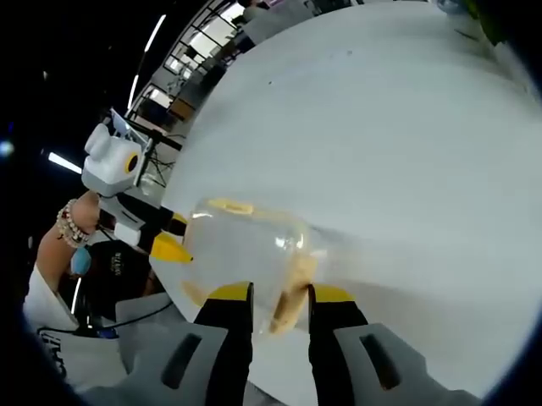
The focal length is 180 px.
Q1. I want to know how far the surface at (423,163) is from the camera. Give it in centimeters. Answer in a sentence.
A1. Measured from the camera, the surface at (423,163) is 13.6 cm away.

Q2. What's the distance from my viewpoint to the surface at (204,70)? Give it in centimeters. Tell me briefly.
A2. The depth of the surface at (204,70) is 363.2 cm.

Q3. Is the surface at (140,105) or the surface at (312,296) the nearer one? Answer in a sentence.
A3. Between the surface at (140,105) and the surface at (312,296), the one that comes first in depth is the surface at (312,296).

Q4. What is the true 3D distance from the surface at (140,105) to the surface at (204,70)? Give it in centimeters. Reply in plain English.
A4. Straight-line distance, the surface at (140,105) to the surface at (204,70): 211.2 cm.

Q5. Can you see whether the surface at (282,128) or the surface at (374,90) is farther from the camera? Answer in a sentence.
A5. Of the surface at (282,128) and the surface at (374,90), the camera is farther from the surface at (282,128).

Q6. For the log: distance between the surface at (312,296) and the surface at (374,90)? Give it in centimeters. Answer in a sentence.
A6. The vector from the surface at (312,296) to the surface at (374,90) has a length of 27.3 cm.

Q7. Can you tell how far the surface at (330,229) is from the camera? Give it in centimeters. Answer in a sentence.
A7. The surface at (330,229) has a depth from the camera of 18.2 cm.

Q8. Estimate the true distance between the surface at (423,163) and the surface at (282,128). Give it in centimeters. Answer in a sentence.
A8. The segment joining the surface at (423,163) and the surface at (282,128) has a length of 22.4 cm.

